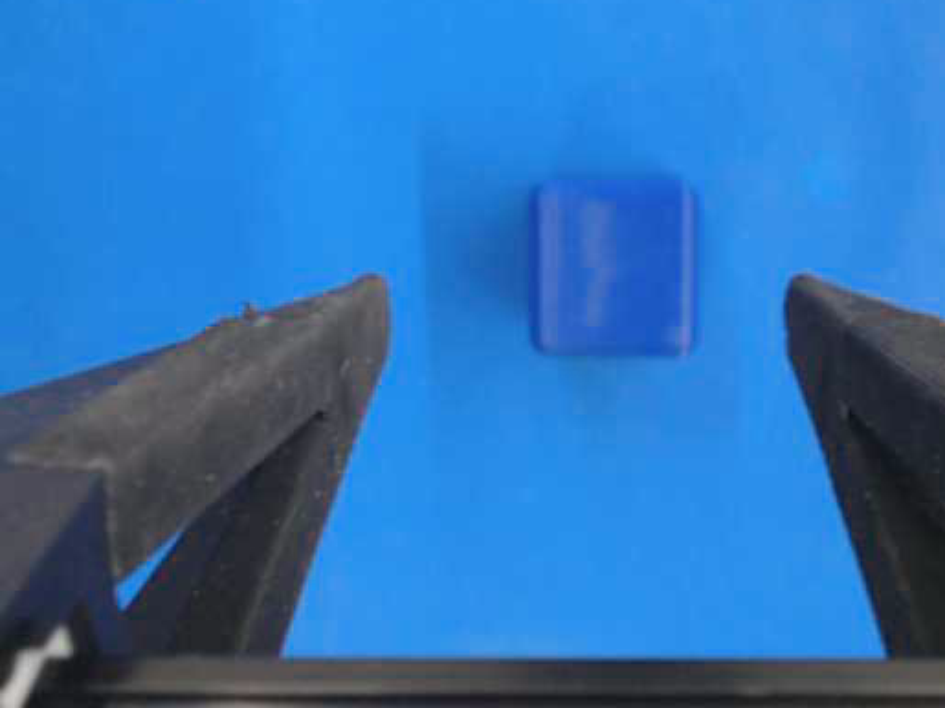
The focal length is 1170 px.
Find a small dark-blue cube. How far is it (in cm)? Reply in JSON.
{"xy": [613, 265], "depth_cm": 26.2}
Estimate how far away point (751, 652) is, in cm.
31.3
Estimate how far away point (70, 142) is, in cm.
30.0
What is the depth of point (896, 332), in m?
0.129
